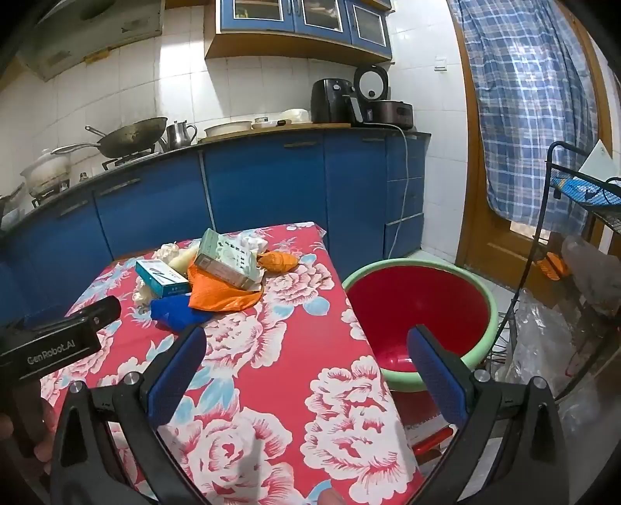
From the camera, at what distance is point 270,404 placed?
179 mm

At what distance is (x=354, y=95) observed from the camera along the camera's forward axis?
1.031 metres

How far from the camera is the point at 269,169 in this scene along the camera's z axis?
0.795m

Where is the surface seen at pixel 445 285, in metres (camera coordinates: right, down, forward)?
(0.243, 0.049, 0.373)

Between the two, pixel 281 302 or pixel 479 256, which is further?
pixel 479 256

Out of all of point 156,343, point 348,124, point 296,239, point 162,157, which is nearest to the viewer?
point 156,343

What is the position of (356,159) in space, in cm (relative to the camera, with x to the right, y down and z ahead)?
(20.8, -43.2, 97.8)

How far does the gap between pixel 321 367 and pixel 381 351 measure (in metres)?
0.340

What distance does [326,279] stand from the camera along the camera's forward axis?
1.126ft

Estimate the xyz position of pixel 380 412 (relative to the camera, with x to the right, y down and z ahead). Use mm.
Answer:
(59, 127, 161)

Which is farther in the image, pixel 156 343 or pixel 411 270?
pixel 411 270

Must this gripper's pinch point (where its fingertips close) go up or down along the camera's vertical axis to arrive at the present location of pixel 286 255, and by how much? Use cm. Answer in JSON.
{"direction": "up", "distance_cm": 4.0}

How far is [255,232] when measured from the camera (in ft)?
1.787

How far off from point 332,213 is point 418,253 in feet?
2.605

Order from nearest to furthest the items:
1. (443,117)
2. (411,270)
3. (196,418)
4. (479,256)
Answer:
(196,418) → (411,270) → (443,117) → (479,256)

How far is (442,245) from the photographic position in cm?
137.6

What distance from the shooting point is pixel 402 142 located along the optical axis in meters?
1.094

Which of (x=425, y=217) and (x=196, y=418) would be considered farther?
(x=425, y=217)

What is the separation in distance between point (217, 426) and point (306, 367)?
10.3 centimetres

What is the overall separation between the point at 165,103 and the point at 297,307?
123.0 cm

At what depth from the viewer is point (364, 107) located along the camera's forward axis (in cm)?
113.3

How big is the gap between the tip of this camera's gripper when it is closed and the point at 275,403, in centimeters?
10.9

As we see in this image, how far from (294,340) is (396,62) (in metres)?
1.702

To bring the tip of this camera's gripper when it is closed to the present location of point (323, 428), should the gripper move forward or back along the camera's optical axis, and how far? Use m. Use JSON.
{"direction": "forward", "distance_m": 0.026}

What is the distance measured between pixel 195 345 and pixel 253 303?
21.3 cm

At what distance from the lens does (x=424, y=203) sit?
4.566 feet

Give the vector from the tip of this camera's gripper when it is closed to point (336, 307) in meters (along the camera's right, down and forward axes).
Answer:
(0.033, 0.024, 0.159)
